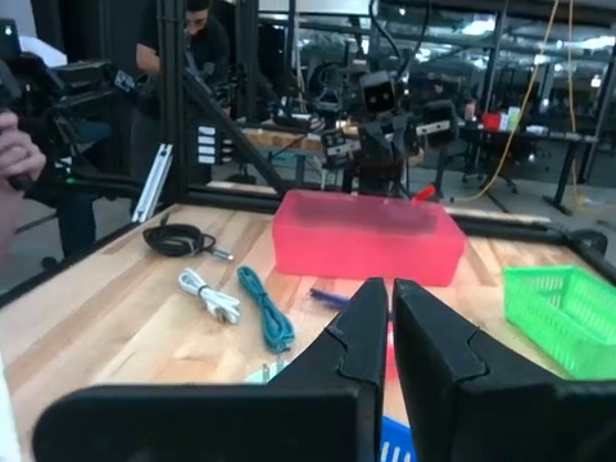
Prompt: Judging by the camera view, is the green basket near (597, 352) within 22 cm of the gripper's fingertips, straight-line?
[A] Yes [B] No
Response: B

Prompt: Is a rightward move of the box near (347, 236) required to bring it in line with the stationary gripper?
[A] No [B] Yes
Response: B

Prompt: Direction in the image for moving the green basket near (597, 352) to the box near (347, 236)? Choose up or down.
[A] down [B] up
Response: B

